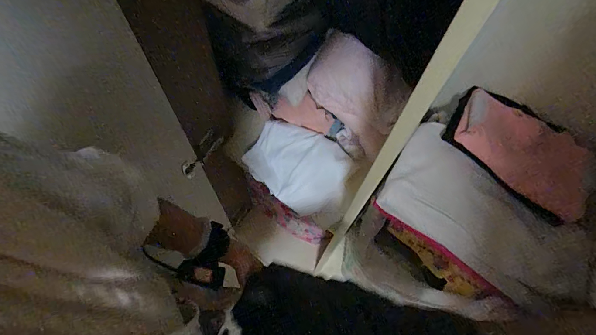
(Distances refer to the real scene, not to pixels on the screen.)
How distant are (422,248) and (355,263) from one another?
182 millimetres

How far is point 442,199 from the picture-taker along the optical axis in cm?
69.3

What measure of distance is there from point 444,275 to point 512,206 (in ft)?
0.690

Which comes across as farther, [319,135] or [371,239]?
[371,239]

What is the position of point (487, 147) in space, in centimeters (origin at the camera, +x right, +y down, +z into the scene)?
(40.0, -4.2, 66.8)

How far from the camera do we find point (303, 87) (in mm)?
686

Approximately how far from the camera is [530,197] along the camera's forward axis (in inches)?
27.13

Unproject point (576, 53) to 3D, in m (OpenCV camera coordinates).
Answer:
(0.597, -0.244, 0.679)

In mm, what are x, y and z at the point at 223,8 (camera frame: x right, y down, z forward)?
(-105, -225, 449)

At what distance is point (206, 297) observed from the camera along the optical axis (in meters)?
0.494

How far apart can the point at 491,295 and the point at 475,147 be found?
31.7cm

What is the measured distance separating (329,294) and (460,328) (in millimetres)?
196

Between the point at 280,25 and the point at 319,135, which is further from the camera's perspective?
the point at 319,135

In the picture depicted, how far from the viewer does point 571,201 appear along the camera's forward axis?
68.7 cm

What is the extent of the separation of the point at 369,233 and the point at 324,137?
0.276 metres

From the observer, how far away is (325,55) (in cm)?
60.8

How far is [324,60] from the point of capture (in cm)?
61.2

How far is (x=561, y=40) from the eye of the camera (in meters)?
0.678

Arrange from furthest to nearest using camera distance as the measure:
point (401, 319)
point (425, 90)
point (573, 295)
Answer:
1. point (573, 295)
2. point (401, 319)
3. point (425, 90)

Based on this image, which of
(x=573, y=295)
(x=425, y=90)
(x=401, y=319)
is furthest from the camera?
(x=573, y=295)

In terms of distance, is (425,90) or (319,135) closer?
(425,90)

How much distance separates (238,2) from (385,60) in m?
0.285

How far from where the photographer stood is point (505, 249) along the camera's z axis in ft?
2.223
